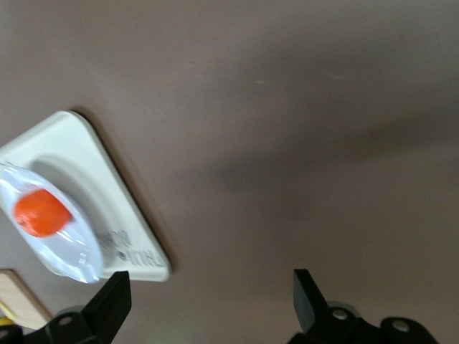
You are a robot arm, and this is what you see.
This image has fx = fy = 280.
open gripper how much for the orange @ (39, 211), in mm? 70
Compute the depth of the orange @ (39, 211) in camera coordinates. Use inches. 16.0
